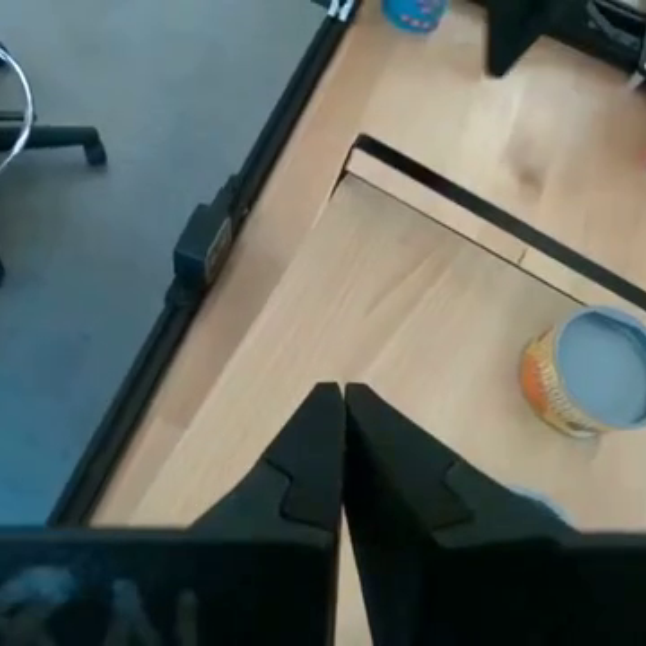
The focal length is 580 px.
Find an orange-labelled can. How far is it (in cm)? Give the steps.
Position in the image: (598, 374)
Endpoints: (581, 310), (605, 431)
Size in the image = √((605 − 581)² + (431 − 310)²) = 123 px
Real size ≈ 6.3 cm
Depth = focal length × real size / size in the image = 580 × 6.3 / 123 = 29.7 cm
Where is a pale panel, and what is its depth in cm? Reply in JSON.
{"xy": [442, 288], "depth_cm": 33.1}
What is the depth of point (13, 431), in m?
1.082
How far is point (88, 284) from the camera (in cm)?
121.5
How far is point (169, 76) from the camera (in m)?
1.451
